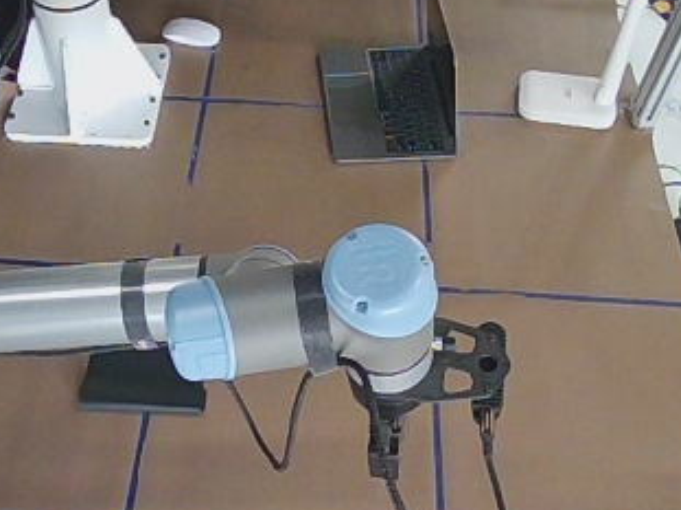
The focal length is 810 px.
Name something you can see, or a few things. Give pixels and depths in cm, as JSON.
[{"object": "grey laptop", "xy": [384, 103], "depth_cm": 146.7}, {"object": "white computer mouse", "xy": [191, 31], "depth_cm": 156.5}, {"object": "white desk lamp", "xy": [566, 99], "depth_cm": 144.7}]
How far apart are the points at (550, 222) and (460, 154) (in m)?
0.198
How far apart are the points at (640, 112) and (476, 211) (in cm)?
37.5
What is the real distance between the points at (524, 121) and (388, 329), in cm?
103.4
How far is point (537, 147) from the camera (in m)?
1.415
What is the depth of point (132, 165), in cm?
138.9
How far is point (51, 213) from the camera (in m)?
1.325
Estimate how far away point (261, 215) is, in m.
1.321
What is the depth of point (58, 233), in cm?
130.0
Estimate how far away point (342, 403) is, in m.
1.124
